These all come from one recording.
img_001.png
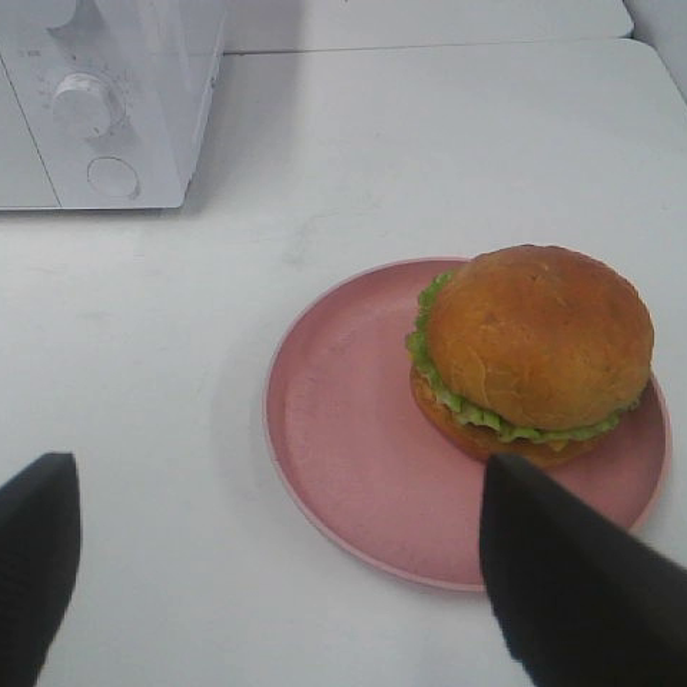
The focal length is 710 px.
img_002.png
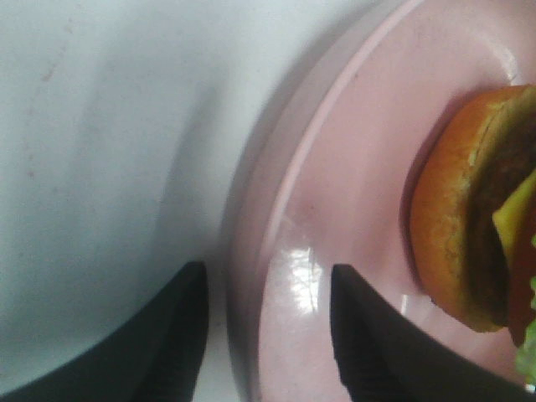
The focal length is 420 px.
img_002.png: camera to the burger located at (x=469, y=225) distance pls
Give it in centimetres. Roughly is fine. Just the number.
15
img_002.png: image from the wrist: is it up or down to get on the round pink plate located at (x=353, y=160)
up
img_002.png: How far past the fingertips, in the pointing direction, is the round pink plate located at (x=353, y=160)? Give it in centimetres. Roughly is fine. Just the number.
4
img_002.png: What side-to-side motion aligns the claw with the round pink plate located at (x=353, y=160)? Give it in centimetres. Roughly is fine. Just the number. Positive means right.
+3
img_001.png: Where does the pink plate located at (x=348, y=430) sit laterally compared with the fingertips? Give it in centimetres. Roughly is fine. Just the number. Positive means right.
+4
